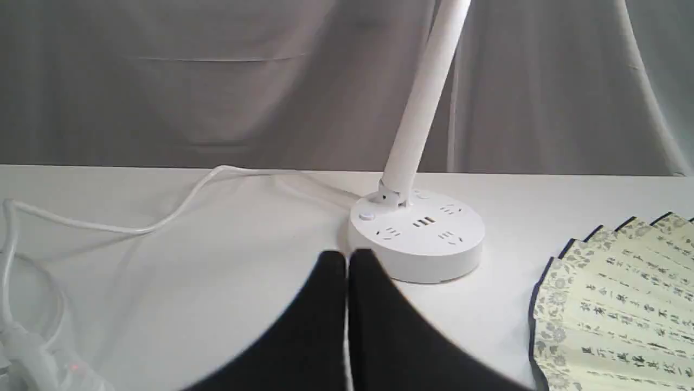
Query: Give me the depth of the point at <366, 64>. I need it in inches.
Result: Approximately 55.7 inches.
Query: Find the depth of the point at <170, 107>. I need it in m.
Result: Maybe 1.462 metres.
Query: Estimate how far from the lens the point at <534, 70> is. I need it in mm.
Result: Around 1370 millimetres.
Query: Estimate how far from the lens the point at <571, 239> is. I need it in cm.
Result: It's 55.5 centimetres away.
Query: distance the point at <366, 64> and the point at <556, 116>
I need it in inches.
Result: I'd say 22.1 inches.
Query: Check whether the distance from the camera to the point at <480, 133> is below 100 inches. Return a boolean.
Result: True
